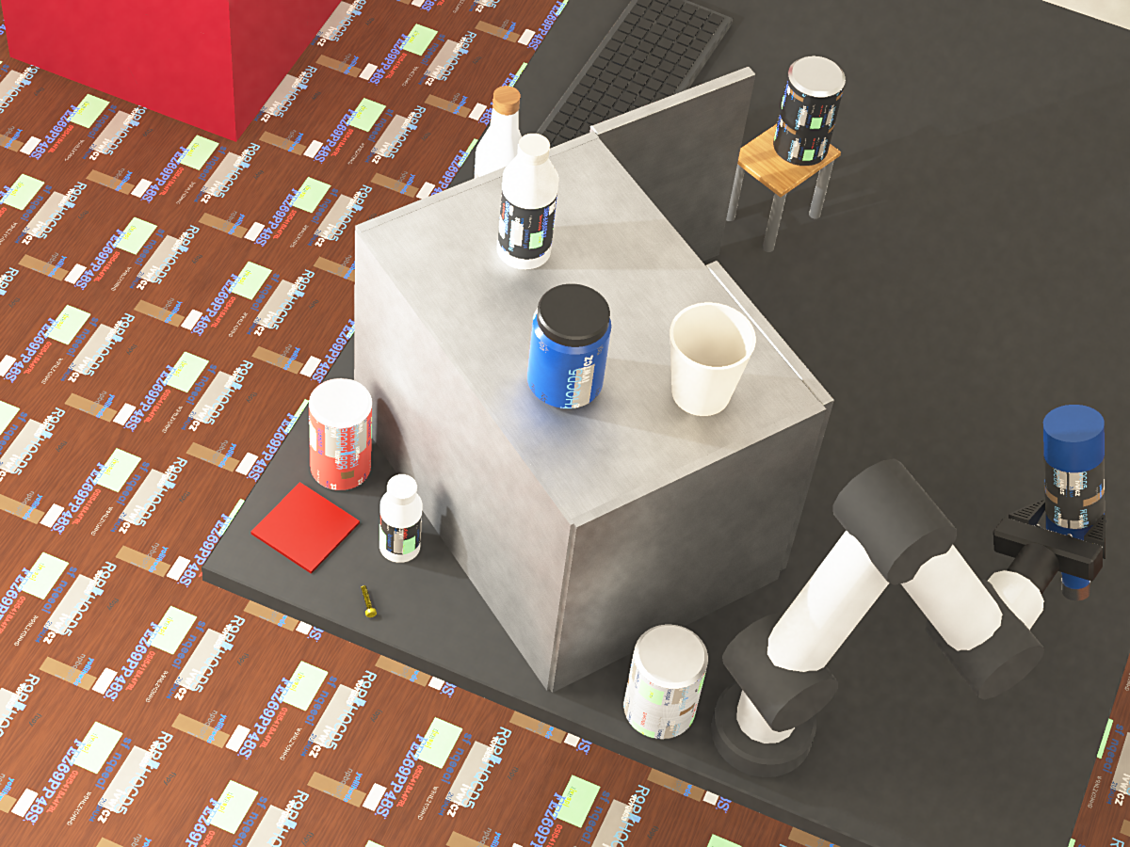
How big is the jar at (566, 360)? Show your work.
Real size: about 12.1 cm
Opposite edges: (560, 406), (577, 284)
Size in pixels = sqrt((577 - 560)^2 + (406 - 284)^2) = 123 px
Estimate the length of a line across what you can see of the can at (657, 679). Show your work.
Real size: about 7.2 cm
Opposite edges: (630, 674), (701, 688)
Size in pixels = sqrt((701 - 630)^2 + (688 - 674)^2) = 72 px
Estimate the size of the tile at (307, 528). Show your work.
Real size: about 8.2 cm
Opposite edges: (275, 507), (335, 547)
Size in pixels = sqrt((335 - 275)^2 + (547 - 507)^2) = 72 px
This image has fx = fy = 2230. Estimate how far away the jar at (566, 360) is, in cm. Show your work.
Distance = focal length * real size / size in pixels = 2230 * 12.1 / 123 = 219.4 cm
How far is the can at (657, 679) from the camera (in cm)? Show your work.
Distance = focal length * real size / size in pixels = 2230 * 7.2 / 72 = 223.0 cm
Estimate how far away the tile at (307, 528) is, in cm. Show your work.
Distance = focal length * real size / size in pixels = 2230 * 8.2 / 72 = 254.0 cm
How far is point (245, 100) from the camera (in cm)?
366.8
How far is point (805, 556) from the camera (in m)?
2.43
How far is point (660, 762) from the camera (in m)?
2.27
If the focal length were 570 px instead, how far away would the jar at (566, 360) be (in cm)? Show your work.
Distance = focal length * real size / size in pixels = 570 * 12.1 / 123 = 56.1 cm
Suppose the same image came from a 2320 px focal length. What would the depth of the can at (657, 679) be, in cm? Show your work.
Distance = focal length * real size / size in pixels = 2320 * 7.2 / 72 = 232.0 cm
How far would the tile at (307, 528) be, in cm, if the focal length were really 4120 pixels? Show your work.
Distance = focal length * real size / size in pixels = 4120 * 8.2 / 72 = 469.2 cm
